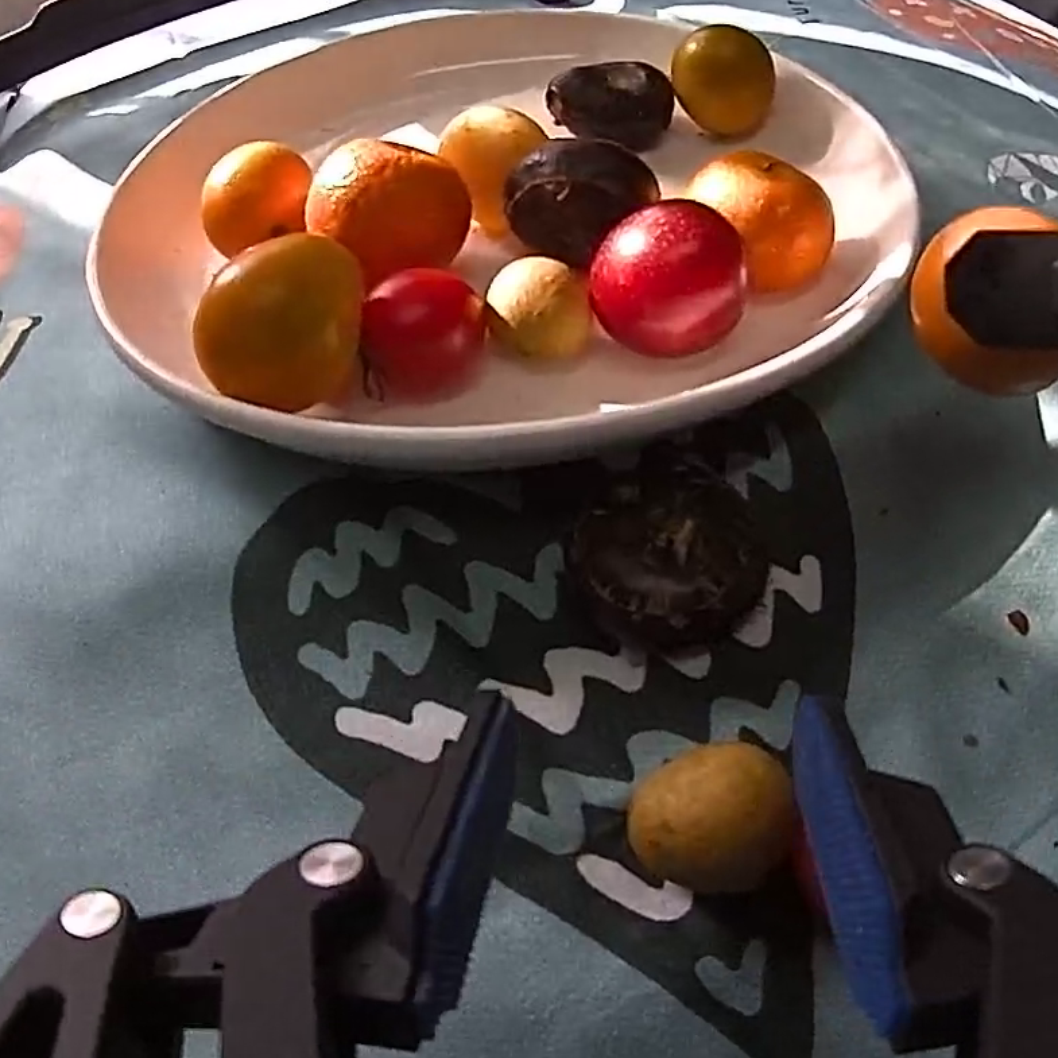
The small yellow fruit at <710, 813> would vanish from the frame earliest under a pan in which direction, right or left? Format: JSON
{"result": "left"}
Which side of centre, right or left, is the only one the small yellow fruit at <710, 813> is absent from? Format: JSON
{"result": "left"}
Suppose the picture is drawn on a screen starting at its bottom row. Which shows up first, the orange fruit at <999, 369> or the dark wrinkled fruit at <670, 568>? Format: JSON
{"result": "the dark wrinkled fruit"}
Is a right pan the correct fix for the white plate at <826, 100> being off-centre? Format: JSON
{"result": "yes"}
To shift a zoomed-in viewing window from the orange fruit at <999, 369> over to the dark wrinkled fruit at <670, 568>, would the window move right or left? Format: JSON
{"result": "left"}
After a pan to centre the white plate at <826, 100> that goes twice as far as needed, on which side of centre does the white plate at <826, 100> end up, right or left? Format: JSON
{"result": "left"}
